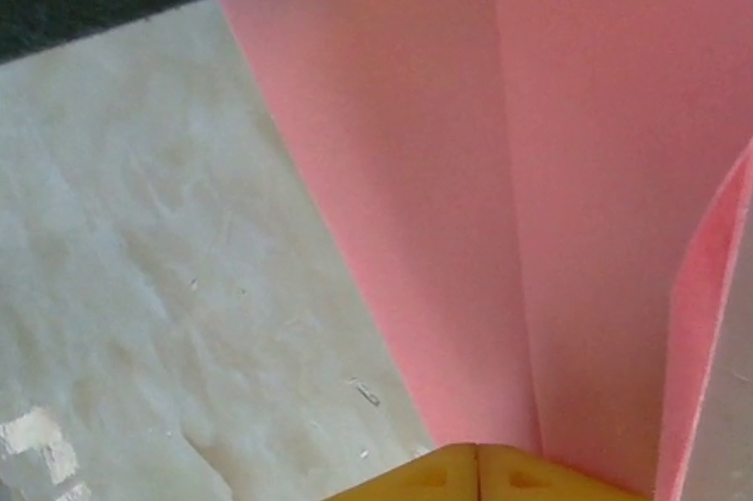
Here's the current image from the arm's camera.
Prompt: gripper axis vs the paper near [608, 154]: inside 0.82 inches? Write 1 for yes and 0 for no.
Response: 0

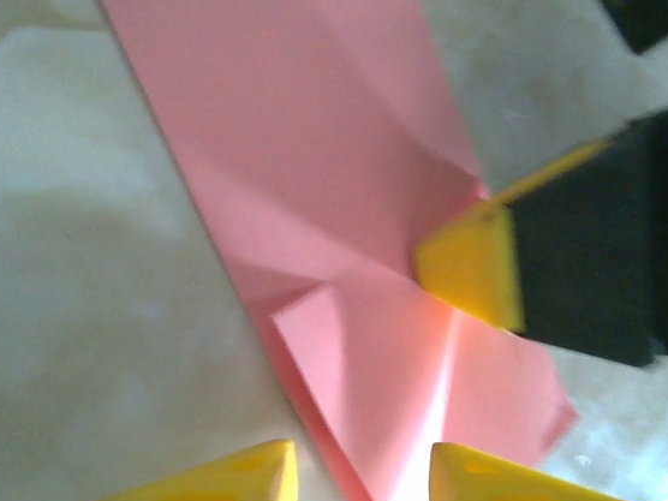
Prompt: gripper axis vs the paper near [320, 156]: inside 0.9 inches? Write 1 for yes and 0 for no.
Response: 0

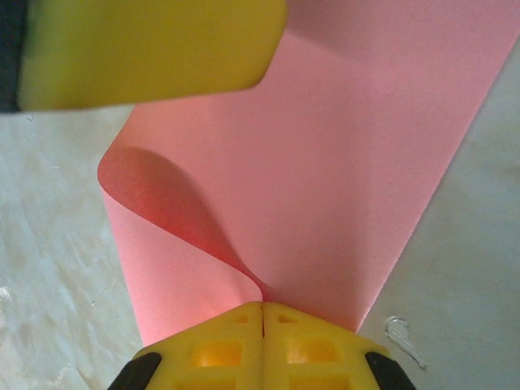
Prompt: gripper axis vs the sheet near [325, 162]: inside 0.93 inches? Write 1 for yes and 0 for no.
Response: 0

